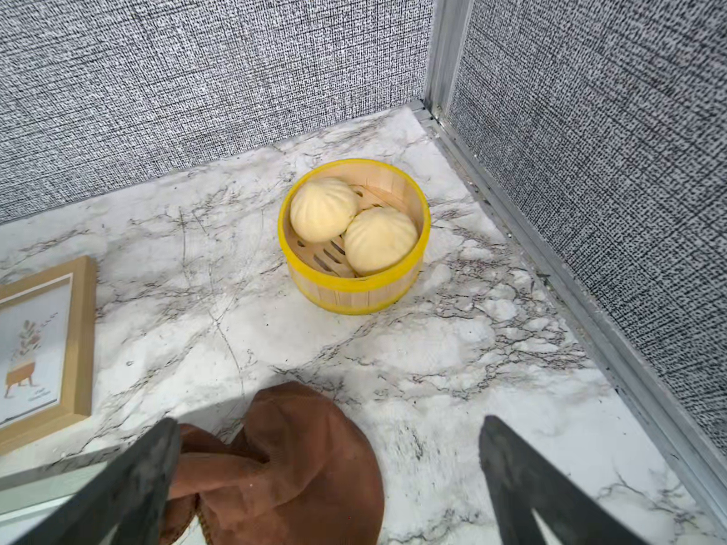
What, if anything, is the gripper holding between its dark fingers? The gripper does not appear to be holding anything.
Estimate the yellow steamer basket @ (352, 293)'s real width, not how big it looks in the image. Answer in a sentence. I'd say 6.2 inches.
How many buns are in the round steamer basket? There are two buns in the basket.
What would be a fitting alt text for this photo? A robot gripper's view of a marble-patterned surface with buns in a yellow-rimmed steamer basket, a brown cloth and a framed picture.
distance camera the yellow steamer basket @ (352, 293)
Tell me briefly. 11.6 inches or so.
